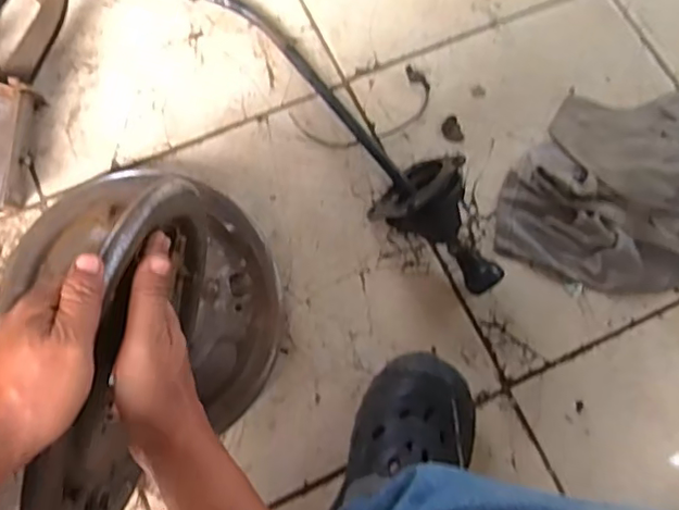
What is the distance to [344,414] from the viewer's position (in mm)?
704

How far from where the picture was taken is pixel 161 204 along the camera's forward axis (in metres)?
0.443

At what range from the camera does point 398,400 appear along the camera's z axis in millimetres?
661

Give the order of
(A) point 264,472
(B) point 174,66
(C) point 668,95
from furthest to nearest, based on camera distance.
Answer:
(C) point 668,95 → (B) point 174,66 → (A) point 264,472

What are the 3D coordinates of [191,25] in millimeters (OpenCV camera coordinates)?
(-193, -297, 760)

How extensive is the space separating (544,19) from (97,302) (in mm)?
710

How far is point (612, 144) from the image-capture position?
0.786 m

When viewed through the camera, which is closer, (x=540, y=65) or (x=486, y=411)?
(x=486, y=411)

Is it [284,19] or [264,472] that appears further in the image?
[284,19]

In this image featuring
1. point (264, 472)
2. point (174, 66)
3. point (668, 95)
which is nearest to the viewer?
point (264, 472)

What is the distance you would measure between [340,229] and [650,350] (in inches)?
14.25

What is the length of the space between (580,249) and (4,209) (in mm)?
663

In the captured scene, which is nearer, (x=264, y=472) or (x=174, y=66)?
(x=264, y=472)

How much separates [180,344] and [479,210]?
0.479 metres

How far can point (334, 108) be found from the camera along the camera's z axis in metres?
0.766

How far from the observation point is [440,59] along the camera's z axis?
2.647 ft

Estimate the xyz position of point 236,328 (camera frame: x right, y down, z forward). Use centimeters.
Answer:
(-11.5, 7.6, 68.1)

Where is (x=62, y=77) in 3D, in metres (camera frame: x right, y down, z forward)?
(-0.347, -0.221, 0.718)

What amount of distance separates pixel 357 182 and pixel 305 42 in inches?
7.69

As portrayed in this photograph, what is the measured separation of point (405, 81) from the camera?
79.0cm

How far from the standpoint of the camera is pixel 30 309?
1.141ft

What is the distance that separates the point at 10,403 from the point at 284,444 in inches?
15.48

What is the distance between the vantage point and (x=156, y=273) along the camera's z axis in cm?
39.4
